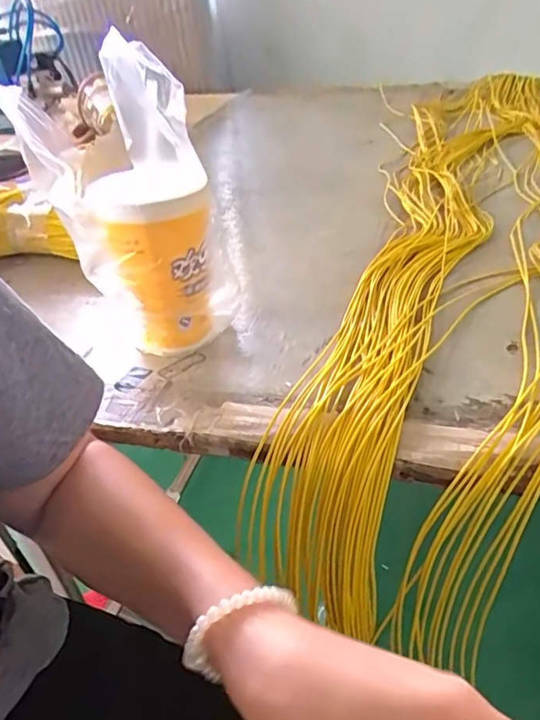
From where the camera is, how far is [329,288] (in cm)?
53.5

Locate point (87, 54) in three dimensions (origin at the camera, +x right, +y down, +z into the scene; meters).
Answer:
(-0.431, -0.717, 1.405)

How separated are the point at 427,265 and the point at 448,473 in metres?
0.284

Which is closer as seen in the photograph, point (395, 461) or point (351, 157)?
point (395, 461)

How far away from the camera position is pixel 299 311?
0.518 m

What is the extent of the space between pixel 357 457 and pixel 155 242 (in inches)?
8.20

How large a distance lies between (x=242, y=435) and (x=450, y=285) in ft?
0.901

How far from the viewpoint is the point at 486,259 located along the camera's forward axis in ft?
1.828

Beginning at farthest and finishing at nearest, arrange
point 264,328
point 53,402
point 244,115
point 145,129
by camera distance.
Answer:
point 244,115
point 264,328
point 145,129
point 53,402

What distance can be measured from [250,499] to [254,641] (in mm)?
152

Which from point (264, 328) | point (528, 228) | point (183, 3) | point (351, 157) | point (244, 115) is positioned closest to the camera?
point (264, 328)

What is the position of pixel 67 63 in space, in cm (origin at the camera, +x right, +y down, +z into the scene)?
(-48.3, -70.2, 141.6)

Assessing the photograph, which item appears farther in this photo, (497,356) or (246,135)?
(246,135)

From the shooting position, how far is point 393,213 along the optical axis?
0.688 metres

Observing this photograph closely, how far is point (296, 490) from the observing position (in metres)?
0.340

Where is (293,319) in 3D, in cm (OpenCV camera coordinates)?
(2.2, -3.5, 50.5)

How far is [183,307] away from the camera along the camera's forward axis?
17.16 inches

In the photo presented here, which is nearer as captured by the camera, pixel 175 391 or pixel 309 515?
pixel 309 515

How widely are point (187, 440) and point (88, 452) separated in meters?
0.063

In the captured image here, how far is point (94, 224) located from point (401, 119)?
76.4 centimetres

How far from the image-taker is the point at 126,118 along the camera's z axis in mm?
361

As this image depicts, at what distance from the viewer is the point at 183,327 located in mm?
445

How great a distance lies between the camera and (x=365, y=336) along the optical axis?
0.454 m
